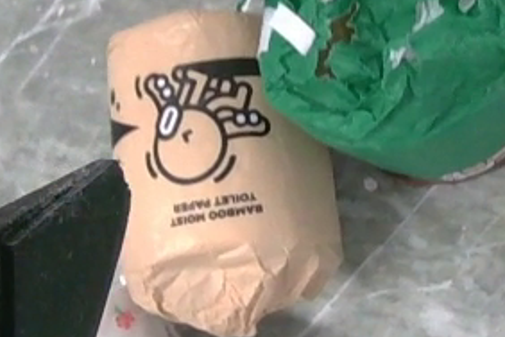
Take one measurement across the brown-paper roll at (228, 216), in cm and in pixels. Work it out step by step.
True span ≈ 14.4 cm
Opposite edges: (213, 14), (237, 335)
Span in the image = √((237 - 213)² + (335 - 14)²) = 322 px
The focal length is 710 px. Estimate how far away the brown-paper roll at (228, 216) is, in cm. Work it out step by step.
Distance from the camera = focal length · true span / span in the image = 710 · 14.4 / 322 = 31.8 cm
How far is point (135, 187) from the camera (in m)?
0.32
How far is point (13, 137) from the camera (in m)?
0.47
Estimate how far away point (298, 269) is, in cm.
31.0
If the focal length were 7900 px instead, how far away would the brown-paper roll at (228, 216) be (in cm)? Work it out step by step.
Distance from the camera = focal length · true span / span in the image = 7900 · 14.4 / 322 = 353.3 cm
